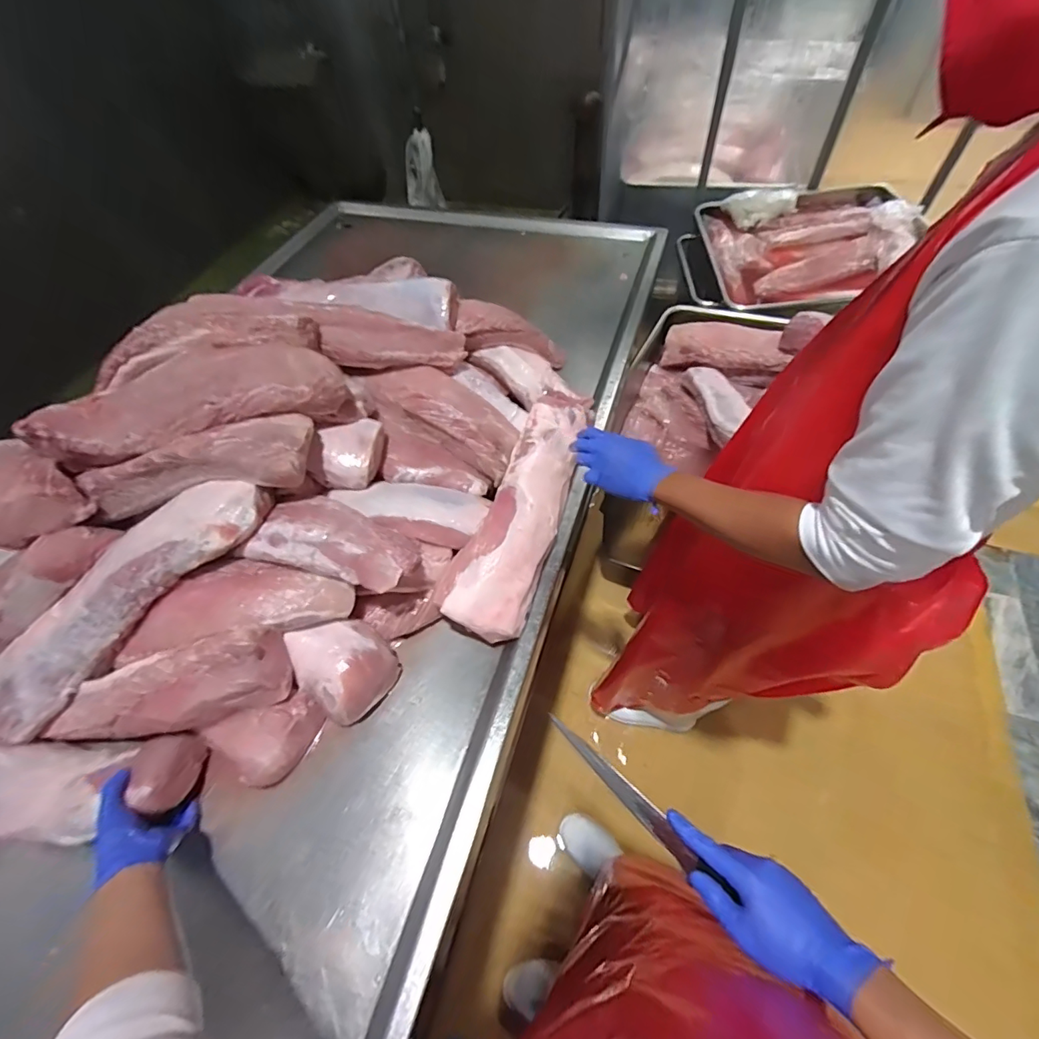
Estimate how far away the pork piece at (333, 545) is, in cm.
71.9
